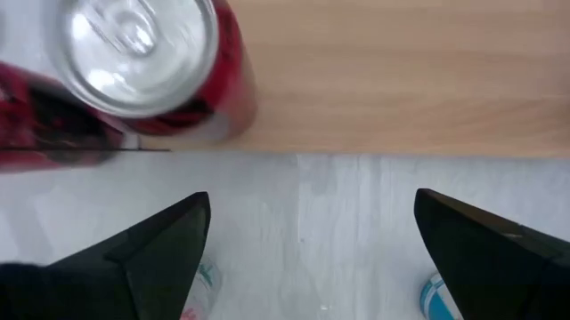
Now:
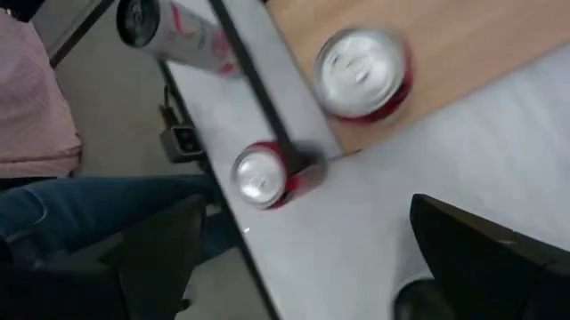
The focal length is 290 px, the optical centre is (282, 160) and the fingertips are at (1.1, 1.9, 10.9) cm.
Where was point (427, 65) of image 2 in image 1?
[282, 101]
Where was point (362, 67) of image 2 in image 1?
[147, 32]
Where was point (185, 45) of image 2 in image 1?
out of view
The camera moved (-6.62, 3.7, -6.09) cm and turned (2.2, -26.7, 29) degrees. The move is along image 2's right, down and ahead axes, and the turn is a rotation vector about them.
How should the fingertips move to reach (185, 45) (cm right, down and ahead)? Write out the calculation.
In image 1: out of view, so can't triangulate
Depth by eye ≈ 28.3 cm
Right of the camera ≈ -9.6 cm
Down from the camera ≈ -11.3 cm
Offset = (right, down, depth) - fingertips = (-9.6, -11.3, 28.3) - (1.1, 1.9, 10.9) = (-10.7, -13.2, 17.4) cm
If I closed now, would that point be between the fingertips? no
